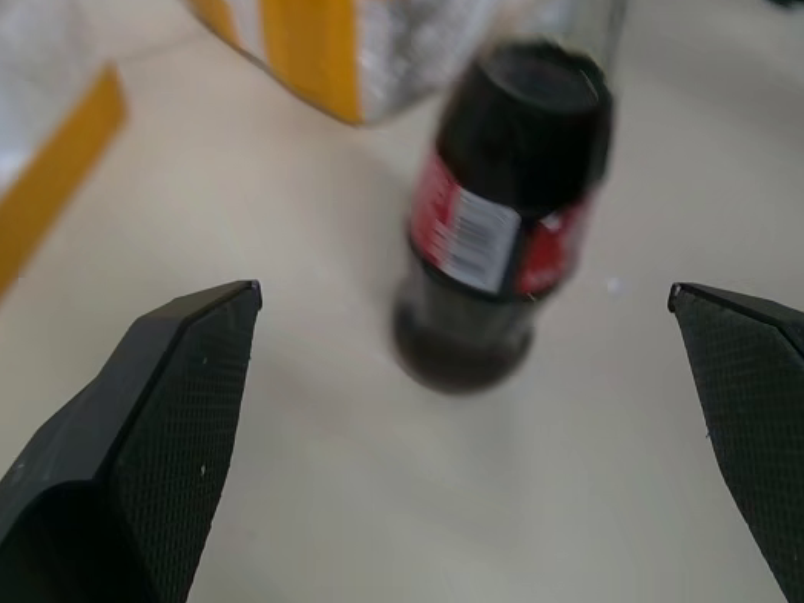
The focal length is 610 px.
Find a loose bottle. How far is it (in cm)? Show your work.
Location: (510, 223)
Opposite edges: (446, 107), (608, 156)
Apparent size = √((608 - 446)² + (156 - 107)²) = 169 px
Actual size ≈ 4.4 cm
Distance from the camera = focal length × actual size / apparent size = 610 × 4.4 / 169 = 15.9 cm
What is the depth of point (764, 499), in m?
0.076
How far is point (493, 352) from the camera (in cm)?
21.8
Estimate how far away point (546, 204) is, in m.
0.156
